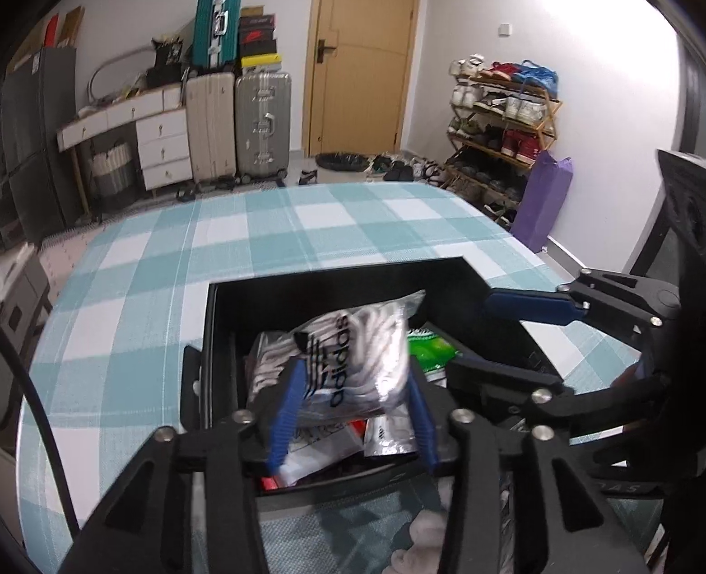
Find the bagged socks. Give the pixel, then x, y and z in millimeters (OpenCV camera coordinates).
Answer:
(349, 352), at (-1, 28, 117)

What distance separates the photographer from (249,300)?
0.156 metres

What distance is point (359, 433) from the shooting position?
138 mm

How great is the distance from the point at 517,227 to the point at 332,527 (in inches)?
57.98

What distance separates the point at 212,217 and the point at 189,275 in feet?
0.460

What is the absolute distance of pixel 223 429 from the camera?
0.226ft

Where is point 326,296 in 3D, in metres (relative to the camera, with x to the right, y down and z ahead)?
(-0.017, 0.006, 0.175)

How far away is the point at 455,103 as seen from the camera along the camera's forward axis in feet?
4.332

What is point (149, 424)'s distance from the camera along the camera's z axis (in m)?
0.137

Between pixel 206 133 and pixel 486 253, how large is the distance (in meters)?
1.691

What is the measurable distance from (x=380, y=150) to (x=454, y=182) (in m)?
0.968

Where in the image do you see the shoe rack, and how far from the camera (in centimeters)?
(503, 141), 118.0 centimeters

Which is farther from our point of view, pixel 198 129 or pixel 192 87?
pixel 198 129

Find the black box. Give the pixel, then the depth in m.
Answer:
(218, 316), 0.140 m

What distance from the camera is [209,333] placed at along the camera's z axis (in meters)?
0.121

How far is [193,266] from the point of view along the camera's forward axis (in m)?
0.273

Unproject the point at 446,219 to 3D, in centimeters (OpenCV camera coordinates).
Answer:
(15.1, -11.0, 42.3)

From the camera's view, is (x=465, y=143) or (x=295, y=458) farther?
(x=465, y=143)

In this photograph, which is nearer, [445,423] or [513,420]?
[445,423]

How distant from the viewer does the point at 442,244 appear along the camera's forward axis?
35.9 centimetres
